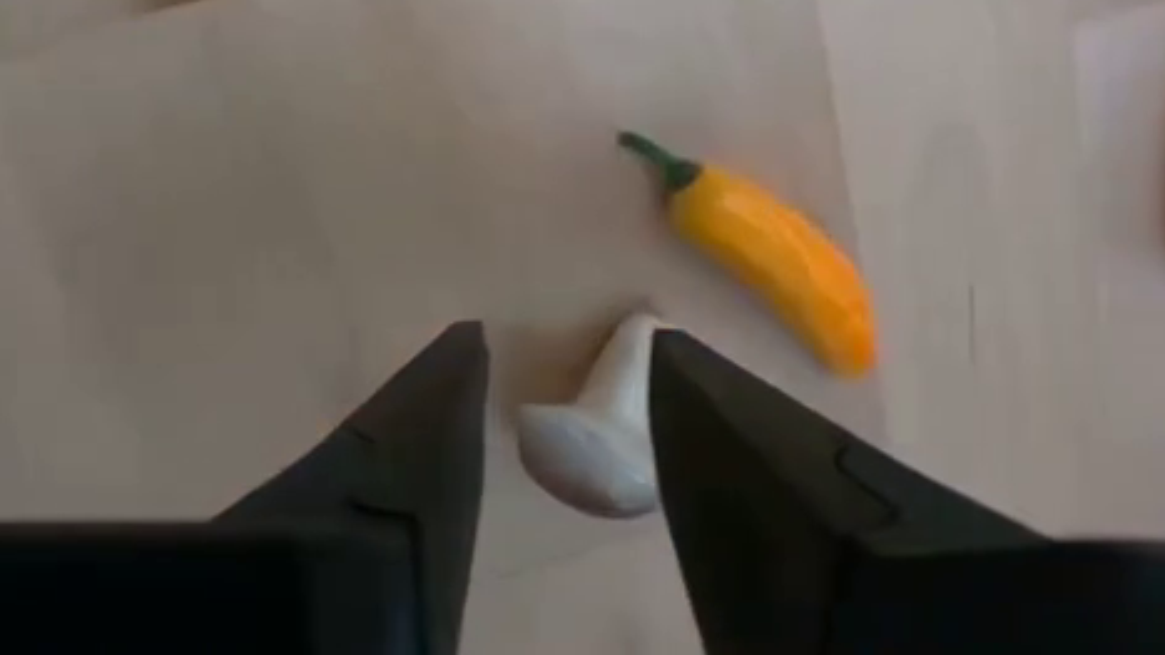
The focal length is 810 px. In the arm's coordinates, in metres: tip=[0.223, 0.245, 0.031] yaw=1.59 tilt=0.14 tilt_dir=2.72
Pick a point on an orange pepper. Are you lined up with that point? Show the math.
Orange pepper: at (765, 255)
Where the gripper would land: (544, 274)
Gap right in the image ≈ 0.037 m
Gap up in the image ≈ 0.005 m
Image right, in the arm's axes = (cos(yaw), sin(yaw)) = (cos(1.59), sin(1.59)) = (-0.019, 1.000)
Image up, in the arm's axes = (-sin(yaw), cos(yaw)) = (-1.000, -0.019)
Move = gap right × image right + gap up × image up = 0.037 × (-0.019, 1.000) + 0.005 × (-1.000, -0.019) = (-0.006, 0.037) m
Target = tip + move = (0.223, 0.245) + (-0.006, 0.037) = (0.217, 0.282) m
Length of the move = √((-0.006)² + 0.037²) = 0.037 m
Lined up (within 0.02 m)? 0.037 ≥ 0.02, so no
